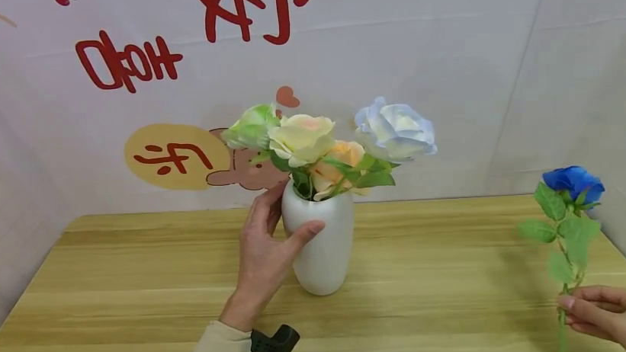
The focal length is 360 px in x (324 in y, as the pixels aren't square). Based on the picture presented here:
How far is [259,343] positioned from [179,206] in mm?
391

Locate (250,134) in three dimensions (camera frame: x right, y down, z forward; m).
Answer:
(-0.070, -0.052, 0.393)

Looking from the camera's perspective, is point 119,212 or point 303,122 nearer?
point 303,122

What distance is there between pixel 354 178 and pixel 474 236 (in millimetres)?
383

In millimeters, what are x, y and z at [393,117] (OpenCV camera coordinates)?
(73, -60, 326)

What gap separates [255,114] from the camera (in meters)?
0.397

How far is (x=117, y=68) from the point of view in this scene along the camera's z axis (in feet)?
1.577

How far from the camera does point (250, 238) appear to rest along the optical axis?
16.29 inches

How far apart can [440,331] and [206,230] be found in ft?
1.432

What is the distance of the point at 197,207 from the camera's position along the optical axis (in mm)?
723

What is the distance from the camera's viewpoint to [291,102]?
1.805 feet

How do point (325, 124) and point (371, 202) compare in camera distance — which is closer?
point (325, 124)

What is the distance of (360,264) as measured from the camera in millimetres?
628

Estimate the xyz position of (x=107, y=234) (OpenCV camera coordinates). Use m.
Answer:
(-0.396, 0.124, 0.678)

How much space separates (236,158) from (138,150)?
0.553 feet

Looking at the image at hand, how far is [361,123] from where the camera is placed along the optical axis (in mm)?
331

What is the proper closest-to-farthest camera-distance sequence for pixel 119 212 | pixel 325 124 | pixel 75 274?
pixel 325 124, pixel 75 274, pixel 119 212

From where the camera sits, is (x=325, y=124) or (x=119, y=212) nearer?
(x=325, y=124)

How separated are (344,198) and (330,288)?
20.4 cm

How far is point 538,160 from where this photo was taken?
0.684m

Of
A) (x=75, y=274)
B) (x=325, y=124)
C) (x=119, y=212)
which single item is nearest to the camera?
(x=325, y=124)

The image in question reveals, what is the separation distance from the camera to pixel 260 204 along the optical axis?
0.431 metres

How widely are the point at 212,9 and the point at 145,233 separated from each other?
0.476 m
